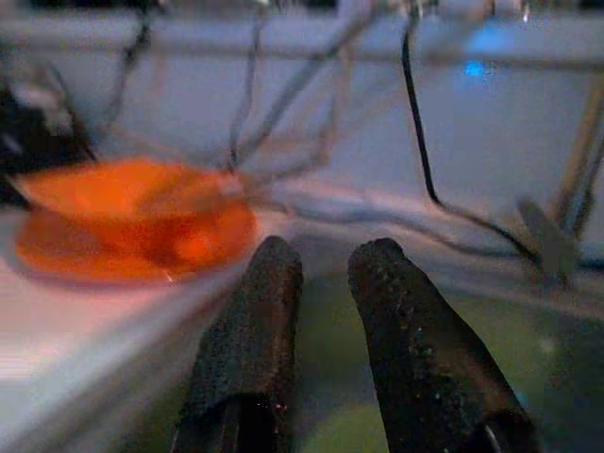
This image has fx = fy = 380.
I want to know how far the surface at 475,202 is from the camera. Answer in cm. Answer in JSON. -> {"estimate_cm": 39.9}
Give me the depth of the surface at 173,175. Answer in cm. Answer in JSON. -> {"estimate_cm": 43.3}
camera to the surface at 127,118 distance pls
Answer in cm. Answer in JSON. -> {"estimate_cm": 56.4}
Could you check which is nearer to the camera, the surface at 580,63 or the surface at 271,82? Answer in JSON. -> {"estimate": "surface at 580,63"}
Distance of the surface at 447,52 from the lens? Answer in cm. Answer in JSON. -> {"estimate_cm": 36.7}
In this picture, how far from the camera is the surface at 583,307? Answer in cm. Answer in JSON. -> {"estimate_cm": 33.1}
